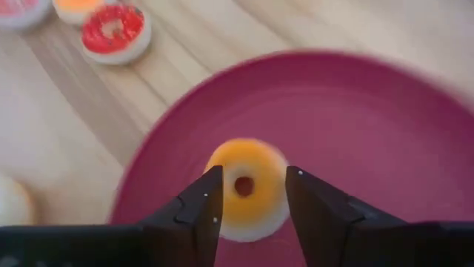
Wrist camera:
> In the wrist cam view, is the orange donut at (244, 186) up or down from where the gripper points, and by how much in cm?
1.3cm down
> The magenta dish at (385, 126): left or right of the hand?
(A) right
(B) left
(A) right
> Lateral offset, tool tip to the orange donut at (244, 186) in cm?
0.6cm to the left
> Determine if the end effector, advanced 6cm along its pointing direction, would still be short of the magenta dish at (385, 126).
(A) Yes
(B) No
(B) No
